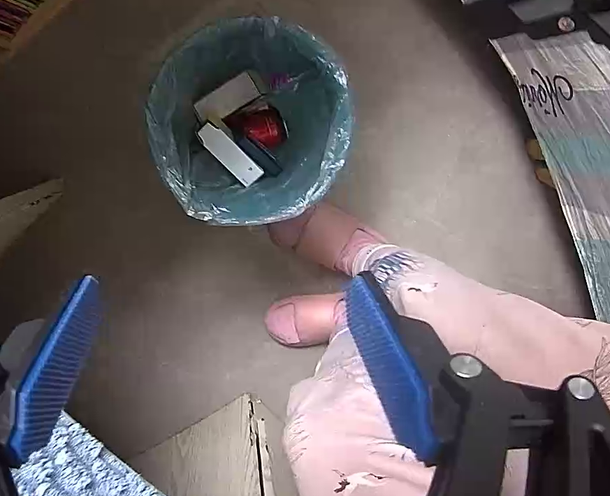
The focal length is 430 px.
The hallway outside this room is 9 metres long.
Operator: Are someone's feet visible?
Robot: Yes, a person's feet are in view.
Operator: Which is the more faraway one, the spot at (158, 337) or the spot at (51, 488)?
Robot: spot at (158, 337)
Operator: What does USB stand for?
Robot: Universal Serial Bus
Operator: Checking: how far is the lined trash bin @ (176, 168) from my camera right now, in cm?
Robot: 48.5
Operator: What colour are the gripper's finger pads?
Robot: The finger pads are blue.
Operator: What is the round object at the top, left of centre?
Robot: A lined trash bin
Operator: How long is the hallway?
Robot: 9 metres
